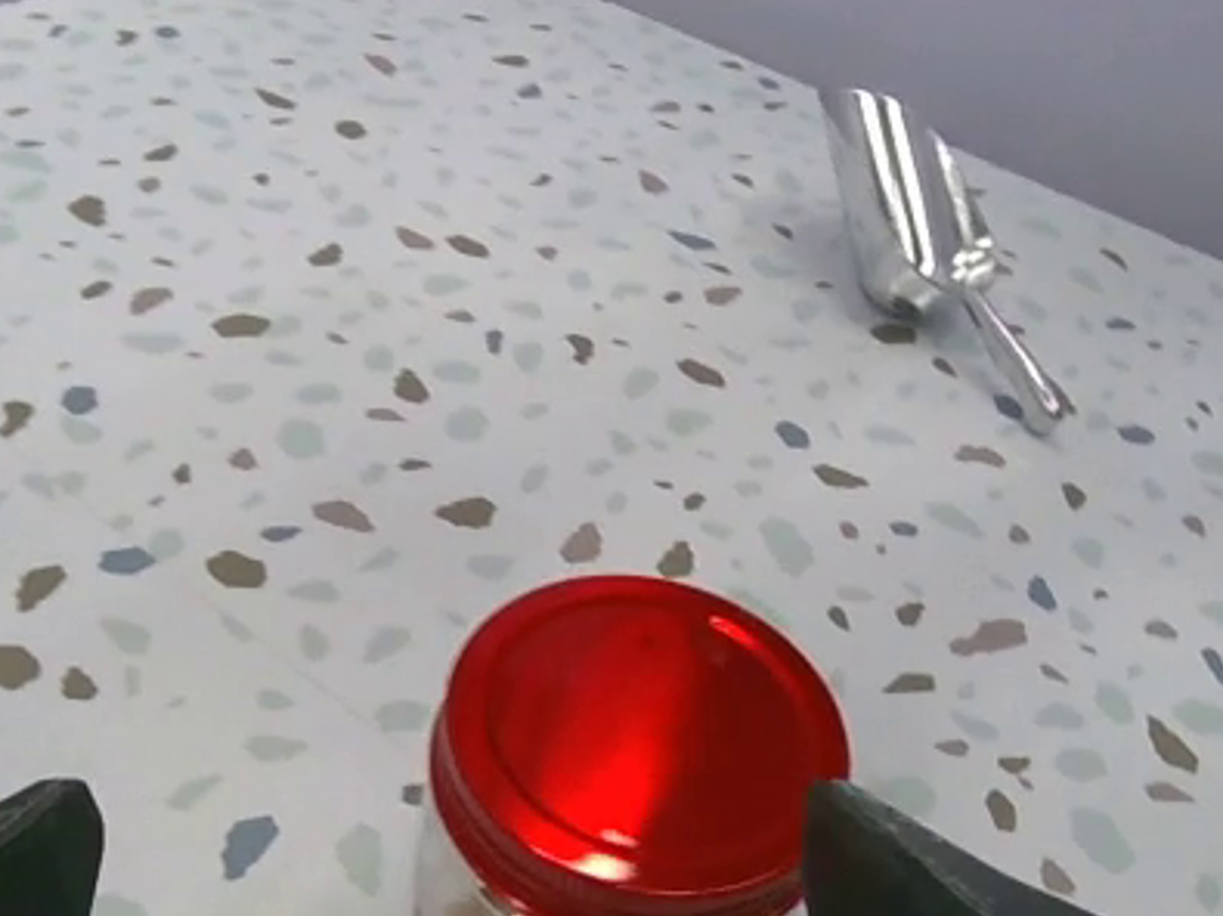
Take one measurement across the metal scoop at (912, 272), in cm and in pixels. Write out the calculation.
Real size ≈ 5.4 cm
Endpoints: (869, 293), (989, 237)
Size in the image = √((989 - 869)² + (293 - 237)²) = 132 px
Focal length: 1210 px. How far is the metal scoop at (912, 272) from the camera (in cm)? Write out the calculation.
Distance = focal length × real size / size in the image = 1210 × 5.4 / 132 = 49.5 cm
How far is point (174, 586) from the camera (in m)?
0.354
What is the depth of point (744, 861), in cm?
16.8
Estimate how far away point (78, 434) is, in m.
0.395
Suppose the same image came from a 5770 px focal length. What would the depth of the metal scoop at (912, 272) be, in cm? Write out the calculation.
Distance = focal length × real size / size in the image = 5770 × 5.4 / 132 = 236.0 cm
